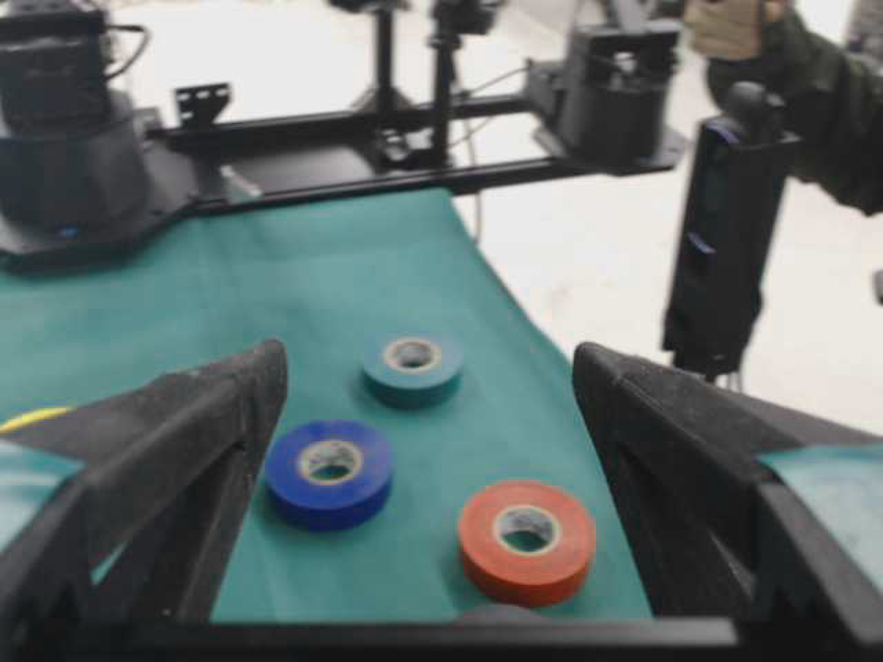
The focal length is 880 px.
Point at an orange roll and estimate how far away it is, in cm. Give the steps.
Location: (526, 567)
Edges: (460, 544), (595, 544)
Apparent span = 595 - 460 = 135 px
True span: about 7.3 cm
Depth = focal length * true span / apparent span = 880 * 7.3 / 135 = 47.6 cm
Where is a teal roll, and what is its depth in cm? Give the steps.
Location: (411, 386)
Edges: (363, 372), (461, 372)
Apparent span = 461 - 363 = 98 px
True span: about 6.7 cm
Depth = focal length * true span / apparent span = 880 * 6.7 / 98 = 60.2 cm
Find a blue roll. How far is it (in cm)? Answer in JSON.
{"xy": [330, 497], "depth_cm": 49.8}
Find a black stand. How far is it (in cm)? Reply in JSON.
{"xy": [723, 235], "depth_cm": 40.1}
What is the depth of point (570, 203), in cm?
271.9
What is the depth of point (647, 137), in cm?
89.7
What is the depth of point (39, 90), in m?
0.690
